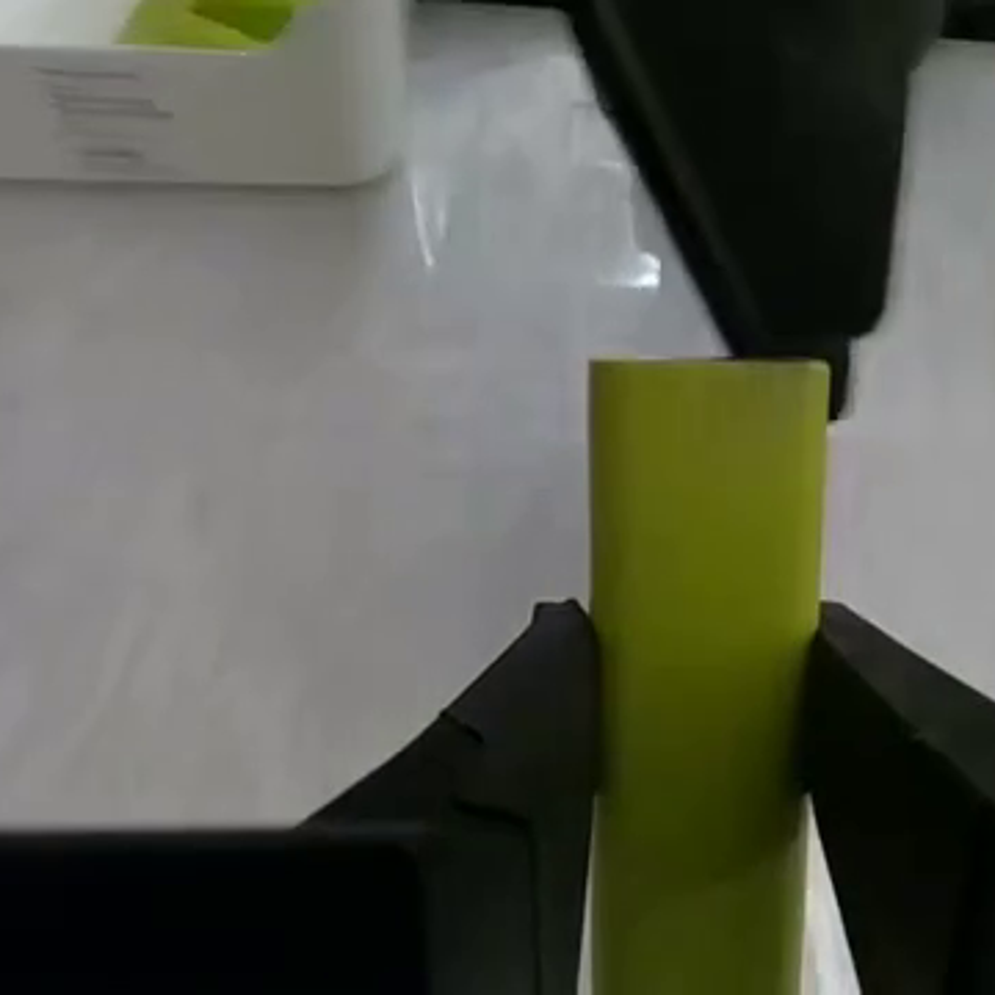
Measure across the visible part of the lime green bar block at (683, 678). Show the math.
True span: about 2.0 cm
Endpoints: (603, 678), (800, 678)
Apparent span = 800 - 603 = 197 px
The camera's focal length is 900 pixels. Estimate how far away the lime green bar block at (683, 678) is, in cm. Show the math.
Depth = focal length * true span / apparent span = 900 * 2.0 / 197 = 9.1 cm
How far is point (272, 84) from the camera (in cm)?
29.8
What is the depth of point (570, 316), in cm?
31.5
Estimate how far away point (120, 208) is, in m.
0.326
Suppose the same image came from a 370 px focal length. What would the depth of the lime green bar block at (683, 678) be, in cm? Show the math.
Depth = focal length * true span / apparent span = 370 * 2.0 / 197 = 3.8 cm
